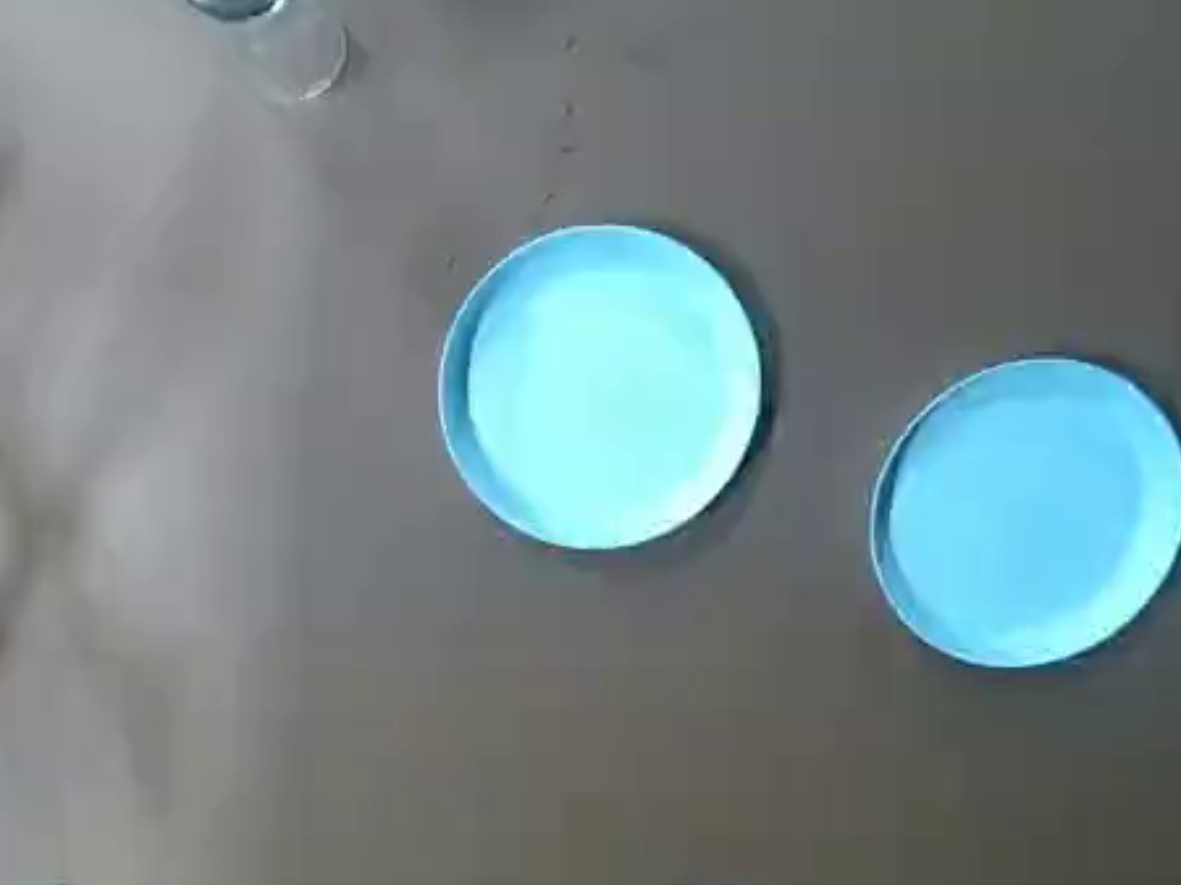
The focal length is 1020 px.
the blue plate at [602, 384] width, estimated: 18.6 cm
